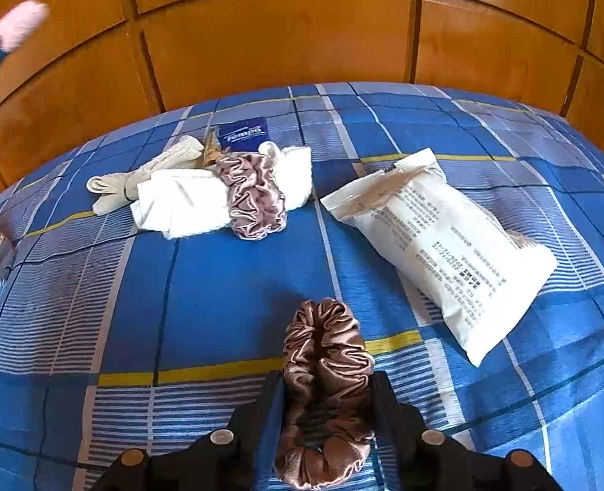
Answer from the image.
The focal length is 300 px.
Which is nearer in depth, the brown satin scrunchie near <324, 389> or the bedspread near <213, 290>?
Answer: brown satin scrunchie
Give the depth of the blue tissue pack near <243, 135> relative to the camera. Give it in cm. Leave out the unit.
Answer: 23.1
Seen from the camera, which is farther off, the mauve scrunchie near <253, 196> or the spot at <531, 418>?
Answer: mauve scrunchie near <253, 196>
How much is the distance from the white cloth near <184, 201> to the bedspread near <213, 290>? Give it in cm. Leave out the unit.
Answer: 5.2
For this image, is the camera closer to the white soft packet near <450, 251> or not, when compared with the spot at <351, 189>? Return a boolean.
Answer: true
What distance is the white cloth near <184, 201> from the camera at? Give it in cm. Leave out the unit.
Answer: 16.0
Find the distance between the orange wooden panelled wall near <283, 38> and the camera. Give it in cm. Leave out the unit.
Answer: 35.8
